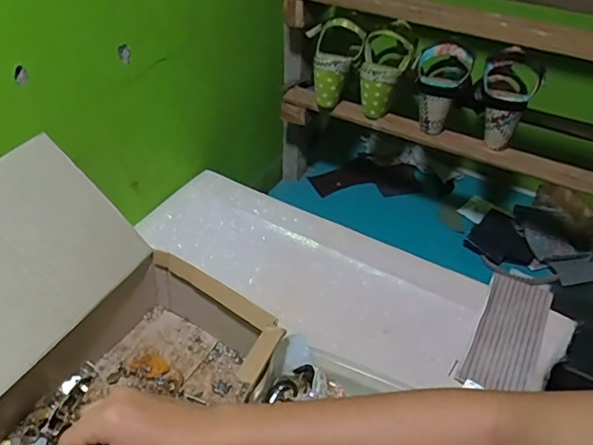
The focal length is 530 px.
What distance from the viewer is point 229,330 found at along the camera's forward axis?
68.1 centimetres

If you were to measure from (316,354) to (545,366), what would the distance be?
0.305m

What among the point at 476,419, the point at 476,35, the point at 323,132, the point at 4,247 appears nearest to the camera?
the point at 476,419

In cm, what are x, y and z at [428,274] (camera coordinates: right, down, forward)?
(19.2, 7.5, 77.8)

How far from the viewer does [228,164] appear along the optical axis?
3.470ft

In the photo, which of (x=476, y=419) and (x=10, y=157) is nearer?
(x=476, y=419)

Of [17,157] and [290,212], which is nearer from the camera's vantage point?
[17,157]

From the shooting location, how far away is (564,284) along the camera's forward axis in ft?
3.142

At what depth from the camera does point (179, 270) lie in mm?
645

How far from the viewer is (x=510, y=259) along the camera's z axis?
3.278ft

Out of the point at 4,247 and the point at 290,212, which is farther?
the point at 290,212

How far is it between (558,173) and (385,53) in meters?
0.370

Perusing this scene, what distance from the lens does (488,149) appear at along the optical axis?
83.4 centimetres

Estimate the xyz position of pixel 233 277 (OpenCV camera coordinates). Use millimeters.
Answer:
(-93, 80, 778)

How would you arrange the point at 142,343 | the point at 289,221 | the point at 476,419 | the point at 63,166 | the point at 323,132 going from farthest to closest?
the point at 323,132 → the point at 289,221 → the point at 142,343 → the point at 63,166 → the point at 476,419

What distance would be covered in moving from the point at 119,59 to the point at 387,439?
563 mm

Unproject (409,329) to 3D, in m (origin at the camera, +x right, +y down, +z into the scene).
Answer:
(0.150, 0.142, 0.714)

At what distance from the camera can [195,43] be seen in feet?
2.715

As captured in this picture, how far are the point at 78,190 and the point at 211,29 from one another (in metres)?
0.401

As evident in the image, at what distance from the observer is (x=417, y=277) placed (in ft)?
2.533

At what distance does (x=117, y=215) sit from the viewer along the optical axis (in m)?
0.633

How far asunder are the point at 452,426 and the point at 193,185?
2.082 ft

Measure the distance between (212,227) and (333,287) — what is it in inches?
8.78
